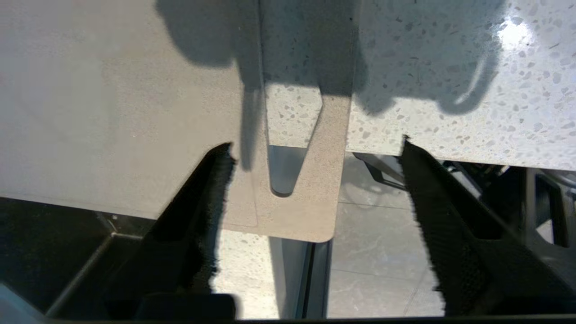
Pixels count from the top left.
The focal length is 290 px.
Question: how far away is the point at (374, 205) from the point at (20, 284)
In inches, please. Format: JSON
Answer: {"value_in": 51.2}

Question: How much distance separates the camera from the point at (374, 205), in inches? Format: JSON
Answer: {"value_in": 56.7}

Question: depth from camera for the point at (372, 105)
In inches, please. Format: JSON
Answer: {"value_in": 7.5}

Question: Estimate the distance from the camera to the point at (19, 221). In inches, please. Format: JSON
Answer: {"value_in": 21.8}

Question: How far is the point at (395, 87) from the point at (19, 221), in inches? Format: JSON
Answer: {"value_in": 28.0}

Question: distance the point at (215, 101) and the point at (434, 169)
In inches, please. Format: JSON
Answer: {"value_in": 6.1}

Question: Camera-to-point at (20, 284) range, in inches? Format: JSON
Answer: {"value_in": 22.6}

Question: When you look at this photo, can you tell me which of the two, the point at (434, 169) or the point at (215, 101), is positioned farther away from the camera that took it? Format: JSON
Answer: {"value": "point at (215, 101)"}

